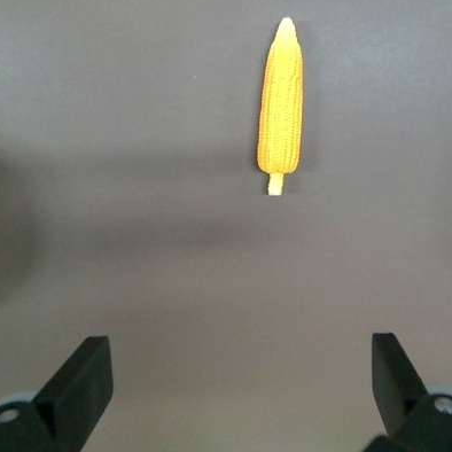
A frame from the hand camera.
Prompt: Looking at this frame, should the TCP go left to align with the corn?
Response: no

Prompt: The corn — depth (cm)? Number only.
Response: 50.7

